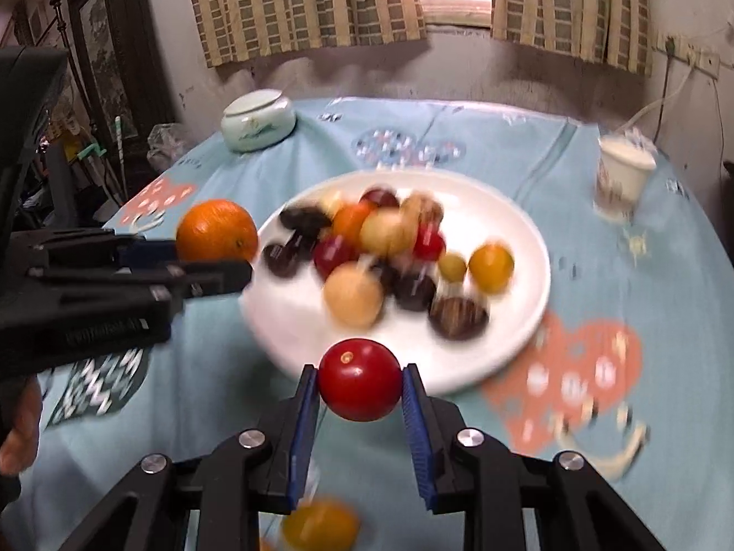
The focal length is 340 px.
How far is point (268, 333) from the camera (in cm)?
23.5
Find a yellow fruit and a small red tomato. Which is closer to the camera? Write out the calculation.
Yellow fruit: pixel (319, 526), depth ≈ 14.0 cm
Small red tomato: pixel (361, 380), depth ≈ 11.0 cm
Comparison: 11.0 < 14.0
Closer: small red tomato
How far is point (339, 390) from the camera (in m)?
0.110
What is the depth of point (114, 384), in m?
0.245
